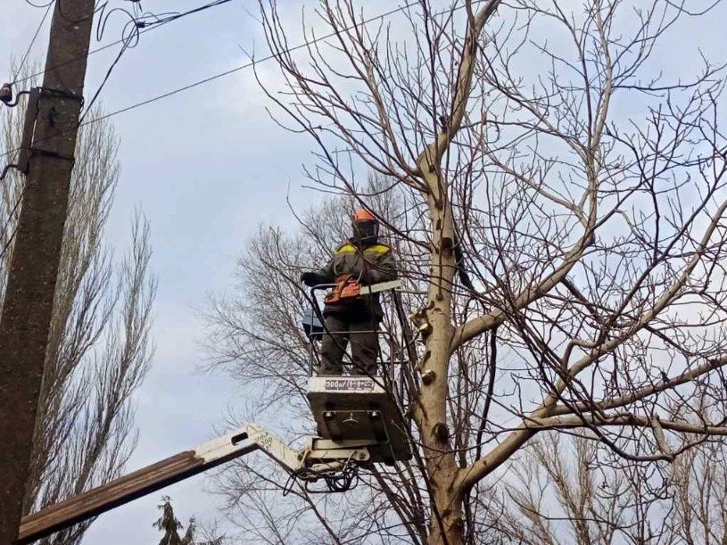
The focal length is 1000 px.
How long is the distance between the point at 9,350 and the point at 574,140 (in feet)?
12.7

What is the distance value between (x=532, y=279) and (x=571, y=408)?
0.79 m

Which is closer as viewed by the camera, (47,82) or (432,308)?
(47,82)

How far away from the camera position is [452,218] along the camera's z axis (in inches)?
228

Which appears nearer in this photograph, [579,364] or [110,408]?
[579,364]

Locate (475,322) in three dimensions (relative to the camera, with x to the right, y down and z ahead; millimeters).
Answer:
(767, 343, 6878)

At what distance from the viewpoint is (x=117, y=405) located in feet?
48.5

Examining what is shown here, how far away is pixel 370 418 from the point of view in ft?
21.3

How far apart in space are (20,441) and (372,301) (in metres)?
2.45

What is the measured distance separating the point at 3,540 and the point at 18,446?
1.49ft

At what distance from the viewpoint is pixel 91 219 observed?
14.8 metres

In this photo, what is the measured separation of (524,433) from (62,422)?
9.39 metres

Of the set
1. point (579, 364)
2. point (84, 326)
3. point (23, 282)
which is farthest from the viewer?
point (84, 326)

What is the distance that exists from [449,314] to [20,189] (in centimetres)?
899

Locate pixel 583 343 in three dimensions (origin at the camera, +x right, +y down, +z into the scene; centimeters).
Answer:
(131, 42, 594)

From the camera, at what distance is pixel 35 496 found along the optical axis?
13196 mm

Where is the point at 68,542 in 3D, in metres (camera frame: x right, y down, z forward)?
(-3.93, 3.60, 13.37)

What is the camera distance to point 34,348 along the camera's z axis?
517 centimetres

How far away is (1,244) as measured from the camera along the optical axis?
13188 mm

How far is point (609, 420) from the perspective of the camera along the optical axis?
18.3ft

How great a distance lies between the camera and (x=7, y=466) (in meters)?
4.95

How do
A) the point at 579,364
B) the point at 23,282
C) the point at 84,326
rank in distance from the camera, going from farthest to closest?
1. the point at 84,326
2. the point at 579,364
3. the point at 23,282

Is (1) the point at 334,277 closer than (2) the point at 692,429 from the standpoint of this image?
No
